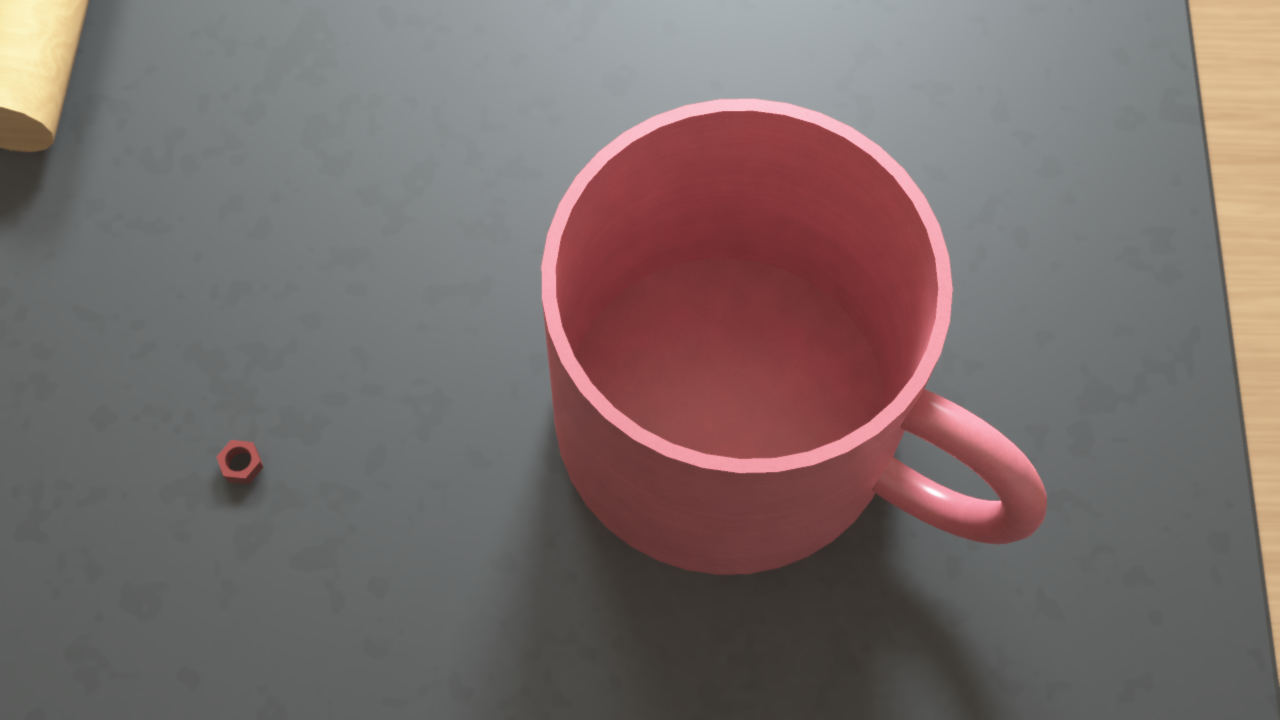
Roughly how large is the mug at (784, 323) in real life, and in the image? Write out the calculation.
Actual span ≈ 11.2 cm
Opposite edges: (758, 100), (811, 553)
Span in pixels = √((811 - 758)² + (553 - 100)²) = 456 px
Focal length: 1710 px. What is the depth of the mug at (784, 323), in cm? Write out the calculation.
Distance = focal length · actual span / span in pixels = 1710 · 11.2 / 456 = 42.0 cm
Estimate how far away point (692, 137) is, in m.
0.390
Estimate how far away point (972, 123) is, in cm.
47.4
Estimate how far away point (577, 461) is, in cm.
40.8
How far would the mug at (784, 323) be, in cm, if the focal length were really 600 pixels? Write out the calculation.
Distance = focal length · actual span / span in pixels = 600 · 11.2 / 456 = 14.7 cm
